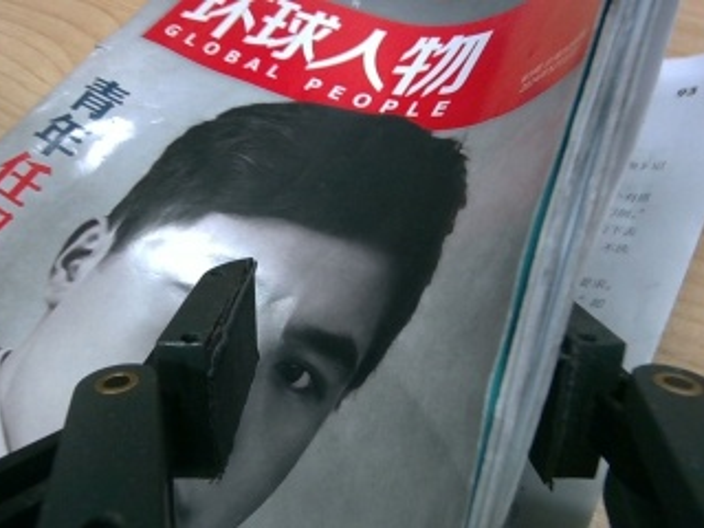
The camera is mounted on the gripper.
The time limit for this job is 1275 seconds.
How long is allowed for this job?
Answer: The job is allowed 1275 seconds.
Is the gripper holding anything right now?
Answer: A magazine is between its two black jaws, though it isn't clear whether they are squeezing it firmly.
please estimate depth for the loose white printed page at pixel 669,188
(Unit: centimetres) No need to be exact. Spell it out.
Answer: fourteen centimetres
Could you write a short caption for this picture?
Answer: A Global People magazine with a black-and-white portrait on its cover sits between two black gripper jaws.
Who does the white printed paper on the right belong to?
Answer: I can't tell from the photo who owns that paper.
